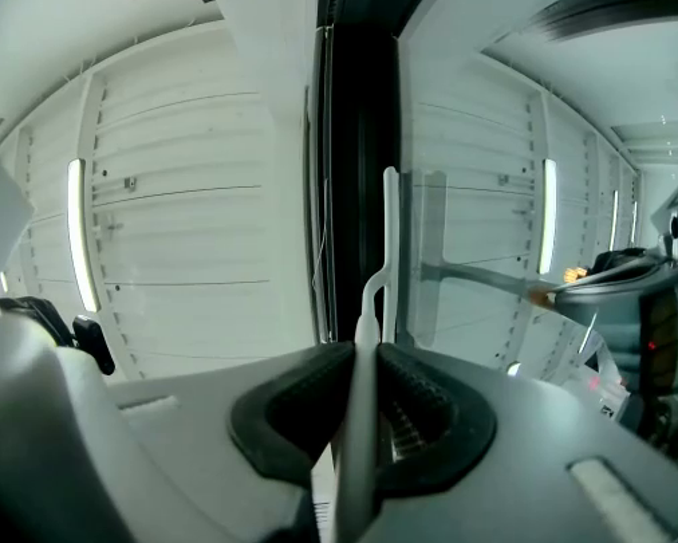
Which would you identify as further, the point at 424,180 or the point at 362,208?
the point at 424,180

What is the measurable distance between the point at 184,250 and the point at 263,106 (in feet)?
3.91

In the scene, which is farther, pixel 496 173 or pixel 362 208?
pixel 496 173

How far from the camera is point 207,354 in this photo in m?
1.68

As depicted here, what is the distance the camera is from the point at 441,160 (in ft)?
4.36

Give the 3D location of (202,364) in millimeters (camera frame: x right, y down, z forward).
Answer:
(-1271, 874, 1703)

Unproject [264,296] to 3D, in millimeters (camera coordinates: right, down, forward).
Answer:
(-569, 200, 1549)

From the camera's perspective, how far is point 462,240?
5.105ft

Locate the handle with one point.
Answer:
(363,351)

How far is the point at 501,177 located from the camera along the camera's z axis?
1409mm

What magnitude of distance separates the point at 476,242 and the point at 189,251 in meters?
2.39

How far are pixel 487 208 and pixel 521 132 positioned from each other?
1.00 m

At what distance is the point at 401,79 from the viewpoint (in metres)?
0.33

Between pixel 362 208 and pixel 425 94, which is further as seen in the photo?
pixel 425 94

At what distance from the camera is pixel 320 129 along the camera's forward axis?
1.183 feet

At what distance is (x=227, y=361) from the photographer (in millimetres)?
1717

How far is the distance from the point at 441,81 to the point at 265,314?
2388 mm

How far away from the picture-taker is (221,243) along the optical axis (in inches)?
55.28
